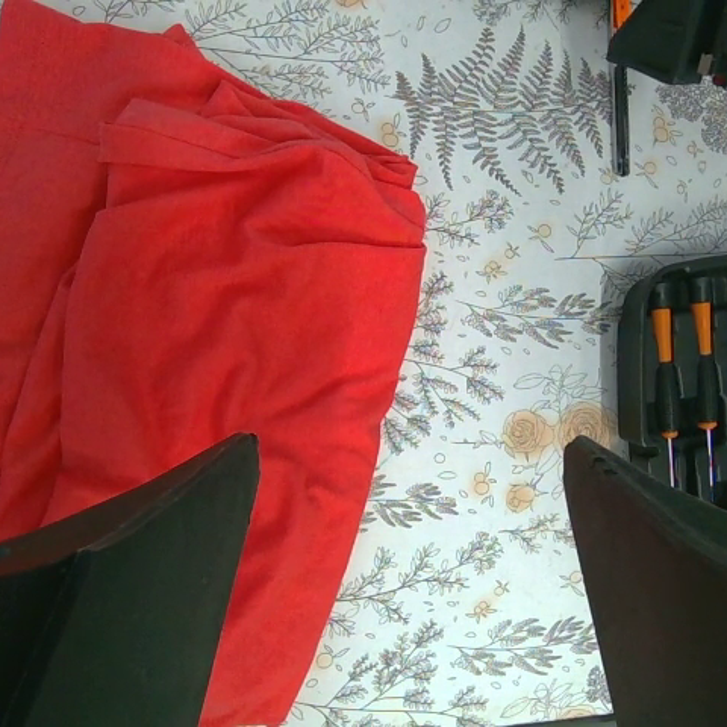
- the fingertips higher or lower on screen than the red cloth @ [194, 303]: lower
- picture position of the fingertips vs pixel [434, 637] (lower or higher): higher
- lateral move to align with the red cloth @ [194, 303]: left by 100 mm
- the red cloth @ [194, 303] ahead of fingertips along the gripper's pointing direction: 115 mm
